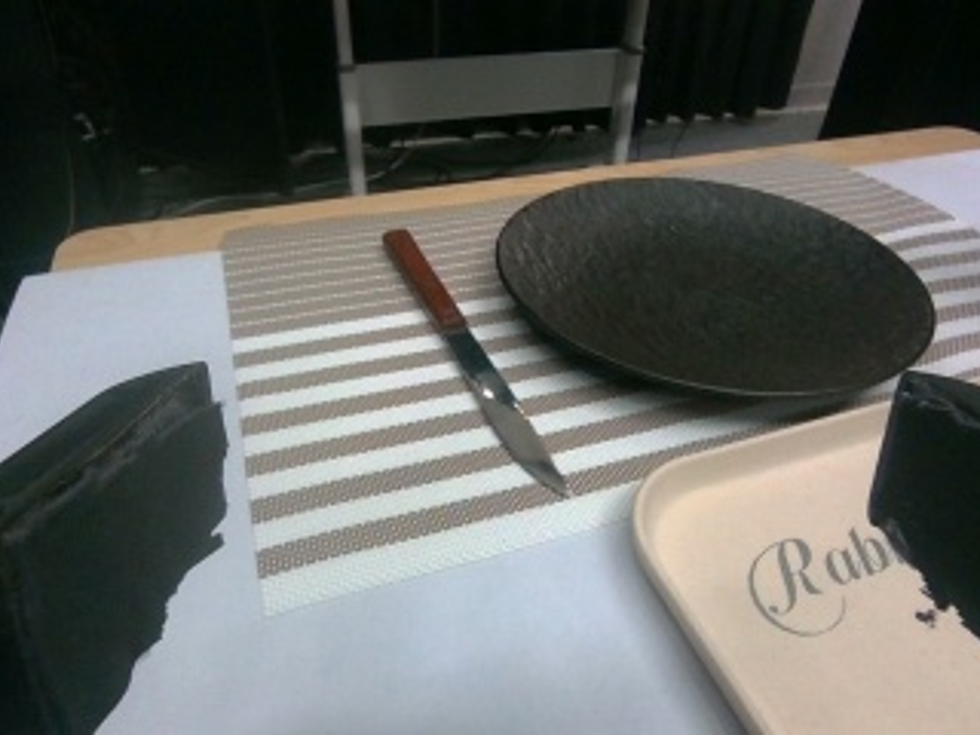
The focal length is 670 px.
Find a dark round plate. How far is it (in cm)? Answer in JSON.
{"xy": [712, 286], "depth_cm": 34.4}
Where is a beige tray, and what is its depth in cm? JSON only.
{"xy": [834, 663], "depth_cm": 19.0}
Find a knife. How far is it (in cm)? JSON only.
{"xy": [500, 405], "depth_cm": 27.6}
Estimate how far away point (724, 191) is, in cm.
40.4
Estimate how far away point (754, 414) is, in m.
0.28
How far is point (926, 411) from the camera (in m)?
0.08
